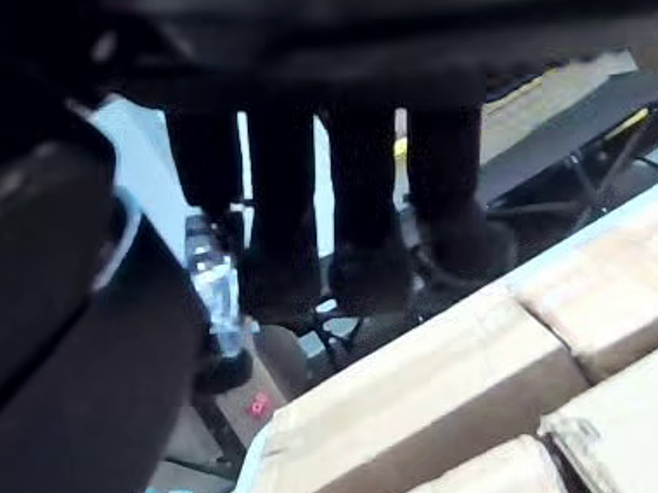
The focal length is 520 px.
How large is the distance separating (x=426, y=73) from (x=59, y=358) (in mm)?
56

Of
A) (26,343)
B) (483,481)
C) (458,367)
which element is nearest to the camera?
(26,343)

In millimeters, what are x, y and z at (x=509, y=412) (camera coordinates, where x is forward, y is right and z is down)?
(346, 111, 104)

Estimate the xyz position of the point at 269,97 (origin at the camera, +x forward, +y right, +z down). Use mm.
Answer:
(66, -8, -19)

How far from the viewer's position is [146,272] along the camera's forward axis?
7.1cm

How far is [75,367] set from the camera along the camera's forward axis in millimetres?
62

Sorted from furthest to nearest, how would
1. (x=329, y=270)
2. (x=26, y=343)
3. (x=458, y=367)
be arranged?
(x=458, y=367)
(x=329, y=270)
(x=26, y=343)

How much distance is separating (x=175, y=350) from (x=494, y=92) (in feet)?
0.192

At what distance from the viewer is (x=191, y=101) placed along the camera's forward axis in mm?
66

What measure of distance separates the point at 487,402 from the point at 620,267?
0.142 m

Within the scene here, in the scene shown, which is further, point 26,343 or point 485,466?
point 485,466

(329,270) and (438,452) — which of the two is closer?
(329,270)

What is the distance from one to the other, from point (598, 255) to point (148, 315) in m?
0.425

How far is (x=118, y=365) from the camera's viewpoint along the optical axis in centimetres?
6.8

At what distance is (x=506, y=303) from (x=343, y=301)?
0.360 meters

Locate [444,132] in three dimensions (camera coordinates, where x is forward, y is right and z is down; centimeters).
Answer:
(10.3, 2.2, -2.2)

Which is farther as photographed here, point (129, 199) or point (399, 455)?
point (399, 455)

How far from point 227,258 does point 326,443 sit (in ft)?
1.097

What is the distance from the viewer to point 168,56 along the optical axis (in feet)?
0.182

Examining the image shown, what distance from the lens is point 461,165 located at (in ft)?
0.354

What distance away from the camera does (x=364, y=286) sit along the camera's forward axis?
111mm

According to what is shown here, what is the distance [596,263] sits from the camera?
41.9 centimetres

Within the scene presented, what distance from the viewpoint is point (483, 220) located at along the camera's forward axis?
4.52 inches
